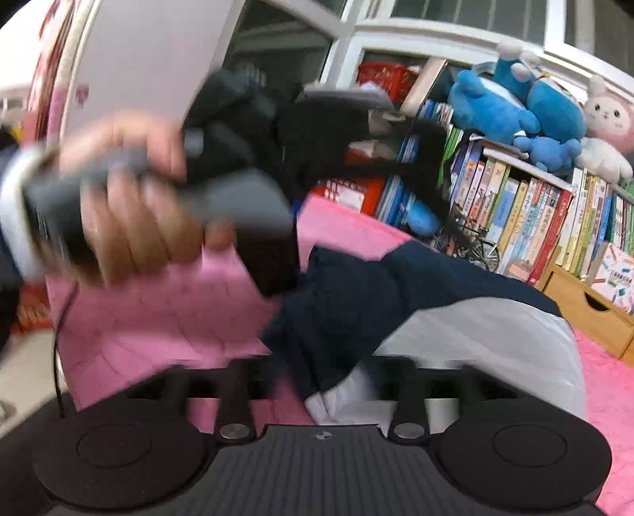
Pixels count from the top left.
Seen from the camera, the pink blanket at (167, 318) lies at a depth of 20.0 centimeters.
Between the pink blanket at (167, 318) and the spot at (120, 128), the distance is 13.9 centimeters.
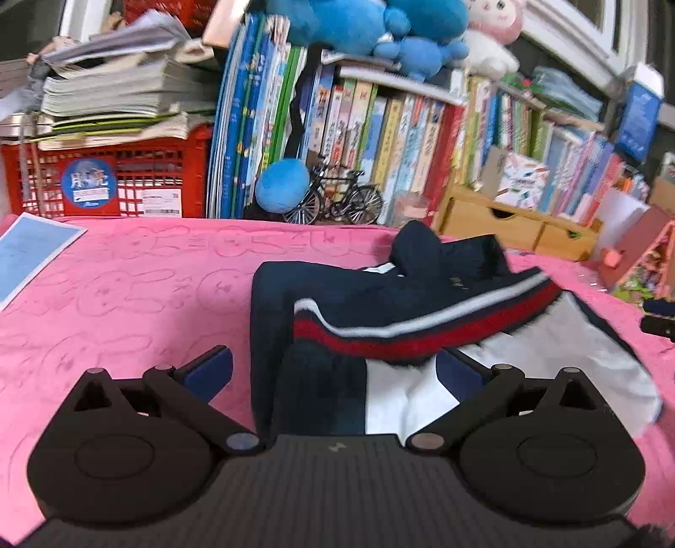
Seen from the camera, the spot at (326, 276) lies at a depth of 30.9 centimeters.
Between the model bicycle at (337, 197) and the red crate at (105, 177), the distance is 34.6 centimeters.
